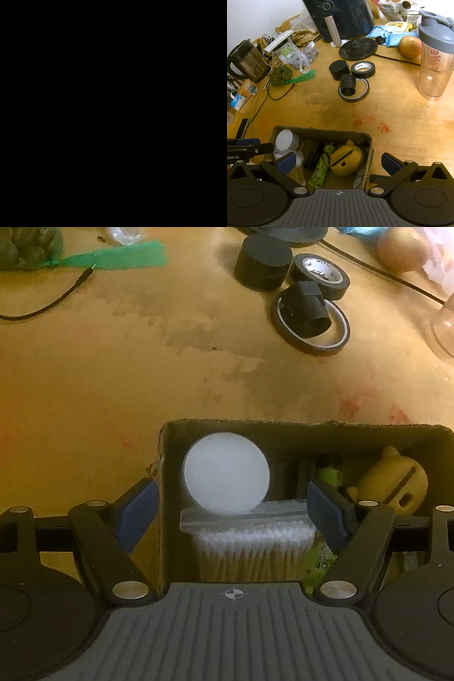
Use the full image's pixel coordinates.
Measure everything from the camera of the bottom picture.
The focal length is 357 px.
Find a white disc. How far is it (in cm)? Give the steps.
Position in the image: (227, 473)
Opposite edges: (182, 473), (270, 473)
Size in pixels = 270 - 182 = 88 px
True size ≈ 4.9 cm
Distance from the camera = focal length · true size / size in pixels = 357 · 4.9 / 88 = 19.9 cm
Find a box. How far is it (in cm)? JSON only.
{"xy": [312, 432], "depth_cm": 22.1}
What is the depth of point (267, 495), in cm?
25.1
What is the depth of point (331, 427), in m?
0.219
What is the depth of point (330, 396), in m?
0.310
